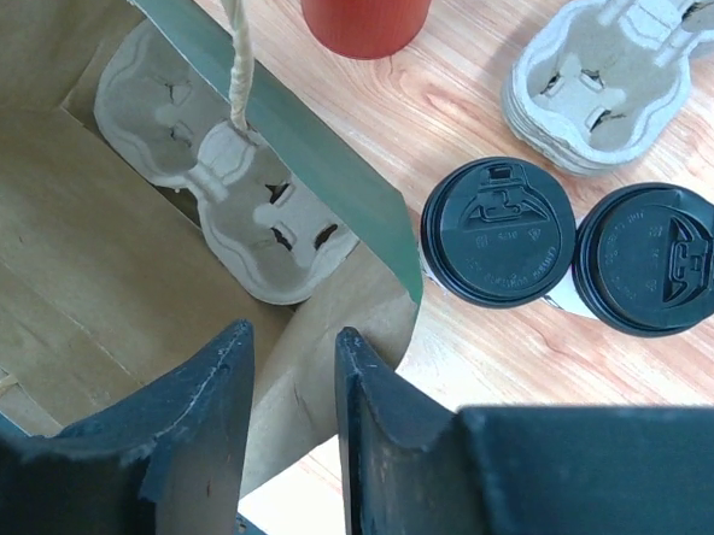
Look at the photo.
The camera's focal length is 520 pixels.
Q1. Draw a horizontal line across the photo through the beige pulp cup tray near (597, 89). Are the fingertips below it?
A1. yes

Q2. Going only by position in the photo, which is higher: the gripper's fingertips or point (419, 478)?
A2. the gripper's fingertips

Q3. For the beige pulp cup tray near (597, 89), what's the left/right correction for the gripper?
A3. 21.6cm right

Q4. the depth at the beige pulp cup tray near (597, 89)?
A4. 38.2cm

